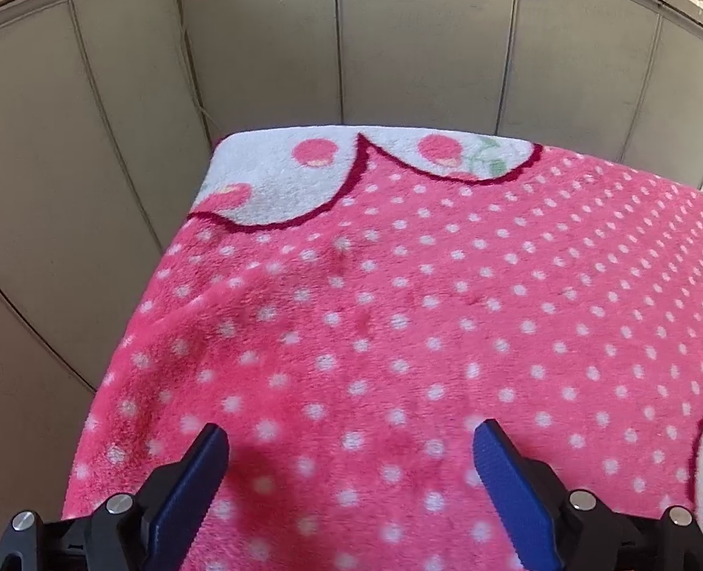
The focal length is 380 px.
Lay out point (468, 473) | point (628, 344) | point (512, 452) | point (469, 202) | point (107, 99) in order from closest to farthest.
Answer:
point (512, 452)
point (468, 473)
point (628, 344)
point (469, 202)
point (107, 99)

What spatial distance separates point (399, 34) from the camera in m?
0.717

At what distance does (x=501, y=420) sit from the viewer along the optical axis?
122 millimetres

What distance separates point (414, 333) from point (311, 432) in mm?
57

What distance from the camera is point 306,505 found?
4.08 inches

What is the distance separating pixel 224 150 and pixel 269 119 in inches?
29.95

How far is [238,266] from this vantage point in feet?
0.575

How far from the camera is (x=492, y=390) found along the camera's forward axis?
0.427ft

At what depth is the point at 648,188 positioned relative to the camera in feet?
0.715

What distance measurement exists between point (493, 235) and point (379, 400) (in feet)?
0.361

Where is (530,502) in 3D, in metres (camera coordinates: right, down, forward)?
(0.042, 0.049, 0.070)

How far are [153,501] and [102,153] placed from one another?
2.241ft

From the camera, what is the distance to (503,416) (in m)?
0.123

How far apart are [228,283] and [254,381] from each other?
46 mm

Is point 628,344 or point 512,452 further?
point 628,344

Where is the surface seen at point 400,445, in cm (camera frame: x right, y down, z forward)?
(1.7, 5.3, 11.7)

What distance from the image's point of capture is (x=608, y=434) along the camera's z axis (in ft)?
0.373

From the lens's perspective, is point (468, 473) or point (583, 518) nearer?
point (583, 518)

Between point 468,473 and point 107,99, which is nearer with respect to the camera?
point 468,473

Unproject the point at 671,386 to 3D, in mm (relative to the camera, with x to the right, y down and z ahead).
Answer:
(150, 42, 124)

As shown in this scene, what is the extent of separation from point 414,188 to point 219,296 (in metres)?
0.124

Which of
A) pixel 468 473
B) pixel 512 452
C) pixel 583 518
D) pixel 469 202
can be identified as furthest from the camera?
pixel 469 202

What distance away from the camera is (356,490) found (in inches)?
4.22
